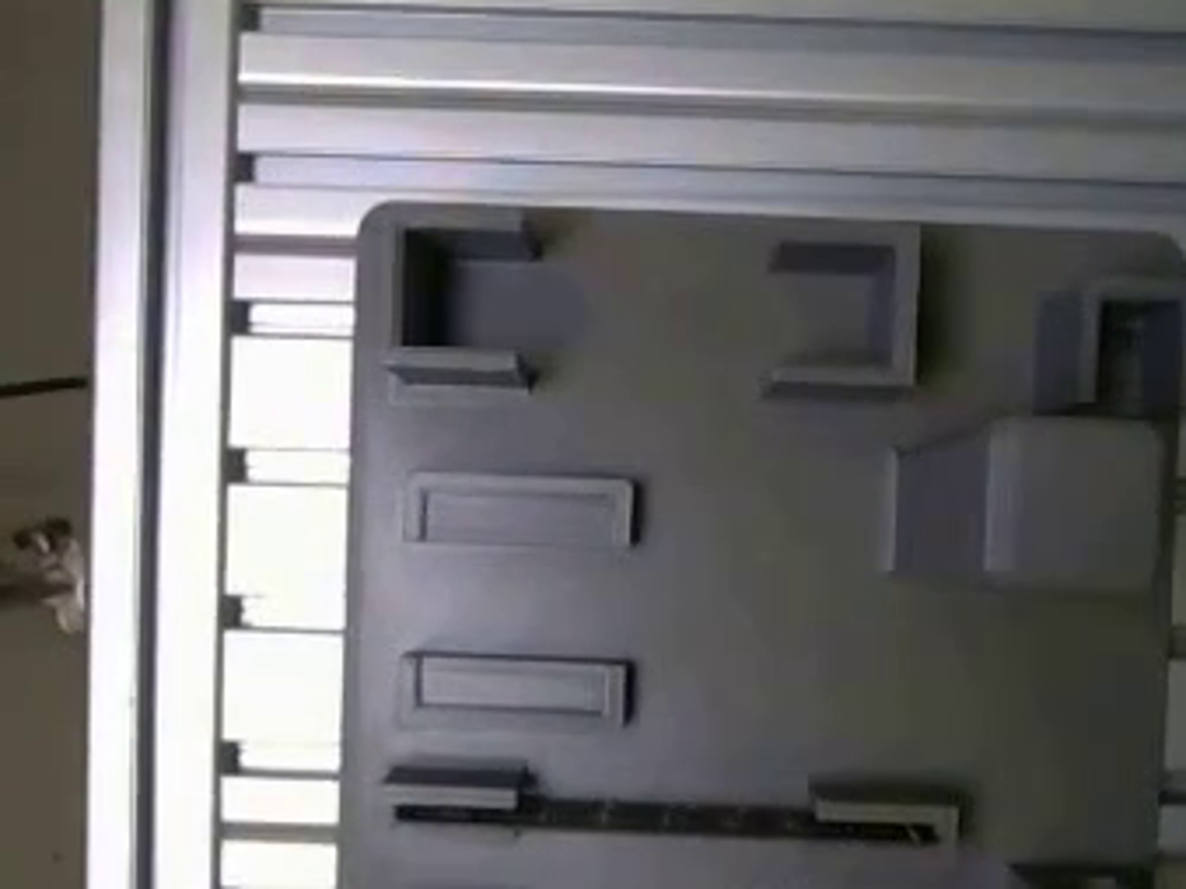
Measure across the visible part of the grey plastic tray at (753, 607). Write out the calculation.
Actual size: about 21.4 cm
Edge pixels: (353, 589), (1167, 631)
Apparent size = sqrt((1167 - 353)^2 + (631 - 589)^2) = 815 px
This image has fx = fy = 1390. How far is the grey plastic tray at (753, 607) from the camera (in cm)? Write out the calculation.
Distance = focal length * actual size / apparent size = 1390 * 21.4 / 815 = 36.5 cm
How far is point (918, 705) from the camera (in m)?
0.36
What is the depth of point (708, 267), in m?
0.36
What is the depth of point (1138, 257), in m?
0.36
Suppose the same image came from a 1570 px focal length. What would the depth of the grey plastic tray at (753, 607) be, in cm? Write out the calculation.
Distance = focal length * actual size / apparent size = 1570 * 21.4 / 815 = 41.2 cm
